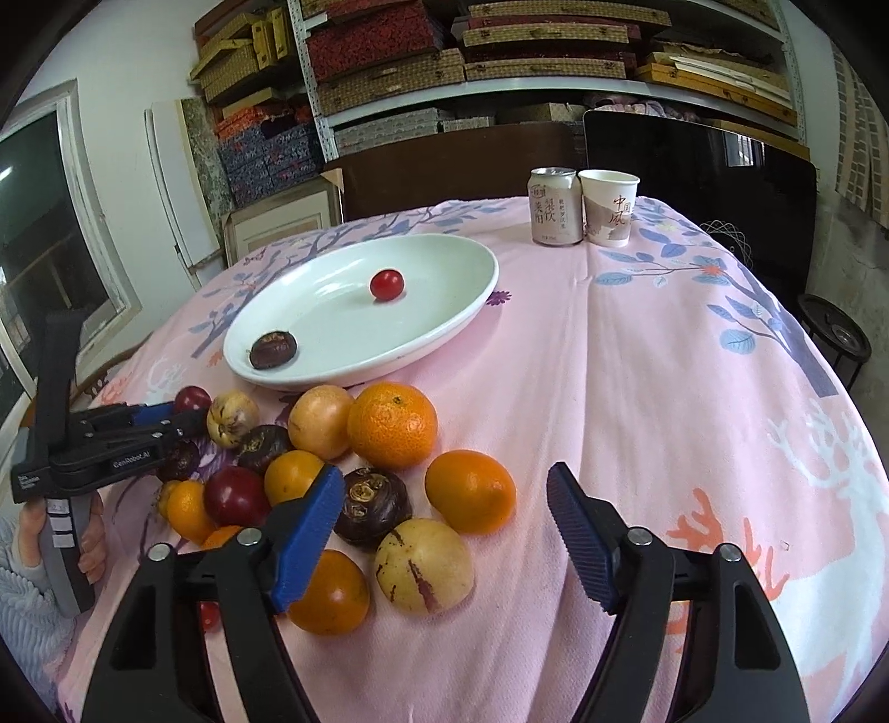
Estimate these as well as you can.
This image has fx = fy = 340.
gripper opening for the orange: 3.3cm
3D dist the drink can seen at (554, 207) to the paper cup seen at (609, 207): 6.3cm
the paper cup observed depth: 31.2cm
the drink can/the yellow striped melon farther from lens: the drink can
